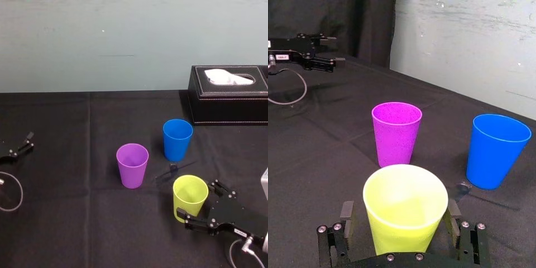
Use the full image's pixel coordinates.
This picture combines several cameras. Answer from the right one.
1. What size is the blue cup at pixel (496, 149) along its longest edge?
It's about 9.5 cm long.
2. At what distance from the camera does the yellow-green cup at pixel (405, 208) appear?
Somewhere near 20.7 cm.
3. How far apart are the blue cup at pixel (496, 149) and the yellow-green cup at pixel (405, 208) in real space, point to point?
Just about 12.0 cm.
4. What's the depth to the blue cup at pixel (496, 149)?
24.1 cm, roughly.
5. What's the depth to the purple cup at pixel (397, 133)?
It's about 26.0 cm away.
